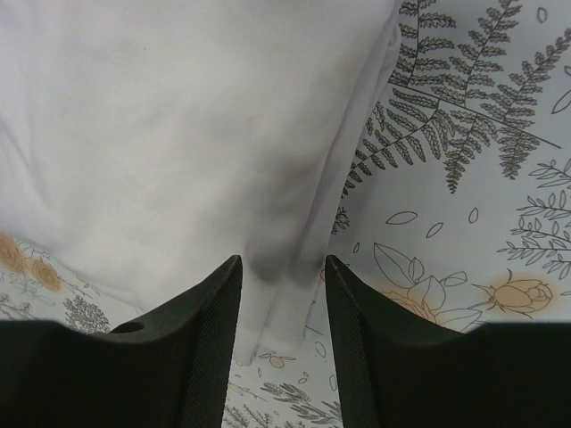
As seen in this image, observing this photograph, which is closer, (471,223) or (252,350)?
(471,223)

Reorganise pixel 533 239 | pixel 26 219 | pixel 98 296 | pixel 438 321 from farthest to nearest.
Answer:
pixel 98 296
pixel 26 219
pixel 438 321
pixel 533 239

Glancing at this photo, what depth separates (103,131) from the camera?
0.15 m

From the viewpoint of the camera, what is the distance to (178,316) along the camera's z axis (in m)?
0.08

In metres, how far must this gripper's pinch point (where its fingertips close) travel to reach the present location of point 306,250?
0.01

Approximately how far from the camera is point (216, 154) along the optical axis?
0.14m

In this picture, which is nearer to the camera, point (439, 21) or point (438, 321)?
point (439, 21)

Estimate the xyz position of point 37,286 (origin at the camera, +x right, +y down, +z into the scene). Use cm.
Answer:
(-19.8, 5.5, 27.7)

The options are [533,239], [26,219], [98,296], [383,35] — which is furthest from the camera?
[98,296]

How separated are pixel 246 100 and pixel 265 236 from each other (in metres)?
0.06

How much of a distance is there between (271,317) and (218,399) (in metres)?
0.09

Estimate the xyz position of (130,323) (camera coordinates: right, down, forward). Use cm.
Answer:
(-3.5, 2.4, 7.9)

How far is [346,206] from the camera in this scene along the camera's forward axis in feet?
0.49

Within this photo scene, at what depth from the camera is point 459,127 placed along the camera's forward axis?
0.12 meters

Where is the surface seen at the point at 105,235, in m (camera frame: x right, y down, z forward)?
(-0.095, 0.009, 0.184)

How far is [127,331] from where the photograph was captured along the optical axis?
0.07 m

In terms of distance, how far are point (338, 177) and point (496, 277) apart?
0.07m

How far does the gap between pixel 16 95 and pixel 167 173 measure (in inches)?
3.34

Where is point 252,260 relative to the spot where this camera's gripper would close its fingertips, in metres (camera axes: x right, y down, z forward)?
(-0.014, 0.000, 0.010)

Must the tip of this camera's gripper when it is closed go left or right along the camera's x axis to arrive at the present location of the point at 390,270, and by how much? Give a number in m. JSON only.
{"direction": "right", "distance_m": 0.047}

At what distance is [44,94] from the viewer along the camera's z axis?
154 millimetres

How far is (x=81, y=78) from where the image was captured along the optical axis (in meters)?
0.14

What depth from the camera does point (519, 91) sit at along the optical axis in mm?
110

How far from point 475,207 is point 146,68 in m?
0.14

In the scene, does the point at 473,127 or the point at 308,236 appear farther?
the point at 308,236

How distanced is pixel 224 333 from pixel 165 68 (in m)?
0.10

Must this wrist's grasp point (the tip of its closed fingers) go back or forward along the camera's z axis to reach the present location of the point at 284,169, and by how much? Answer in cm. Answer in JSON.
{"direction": "back", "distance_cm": 1.8}
